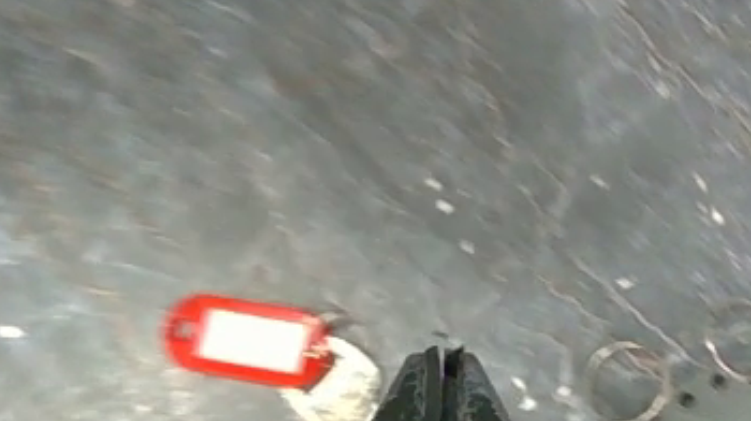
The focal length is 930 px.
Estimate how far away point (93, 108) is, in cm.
28.1
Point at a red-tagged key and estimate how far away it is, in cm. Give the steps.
Location: (252, 340)
Edge pixels: (165, 326), (330, 354)
Span in pixels = √((330 - 165)² + (354 - 326)²) = 167 px
Real span ≈ 4.9 cm
Depth = focal length · real span / span in pixels = 930 · 4.9 / 167 = 27.3 cm
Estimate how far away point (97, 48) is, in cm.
28.4
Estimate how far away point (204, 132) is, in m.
0.277
